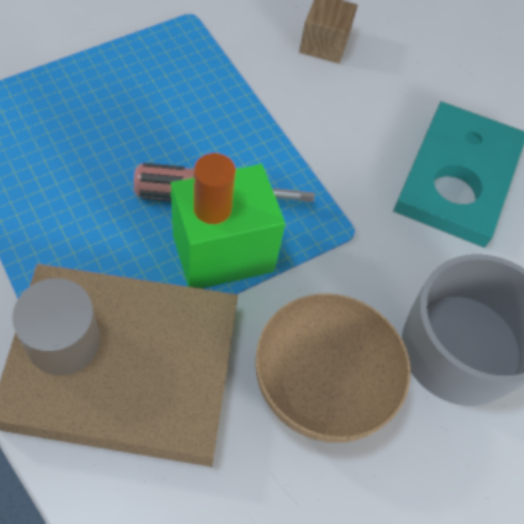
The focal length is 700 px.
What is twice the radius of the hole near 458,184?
35mm
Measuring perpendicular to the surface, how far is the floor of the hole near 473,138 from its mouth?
4mm
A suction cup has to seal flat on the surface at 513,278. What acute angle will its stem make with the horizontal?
2°
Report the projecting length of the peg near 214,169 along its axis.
40mm
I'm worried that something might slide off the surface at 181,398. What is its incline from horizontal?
0°
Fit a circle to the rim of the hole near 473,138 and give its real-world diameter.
13mm
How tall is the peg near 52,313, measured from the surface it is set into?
40mm
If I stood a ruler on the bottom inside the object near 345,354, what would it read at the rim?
38mm
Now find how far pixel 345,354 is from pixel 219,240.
115mm
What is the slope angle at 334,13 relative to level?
0°
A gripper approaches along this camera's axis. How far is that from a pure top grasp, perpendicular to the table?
30°
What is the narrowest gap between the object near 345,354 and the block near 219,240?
39mm
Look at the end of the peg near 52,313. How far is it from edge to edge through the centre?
46mm
